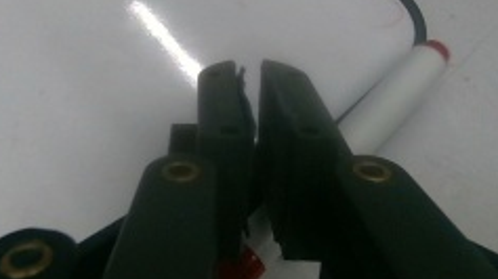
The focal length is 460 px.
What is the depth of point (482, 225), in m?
0.12
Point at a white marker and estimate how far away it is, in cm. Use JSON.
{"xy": [375, 118], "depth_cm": 12.5}
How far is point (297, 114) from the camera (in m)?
0.08
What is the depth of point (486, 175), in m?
0.12
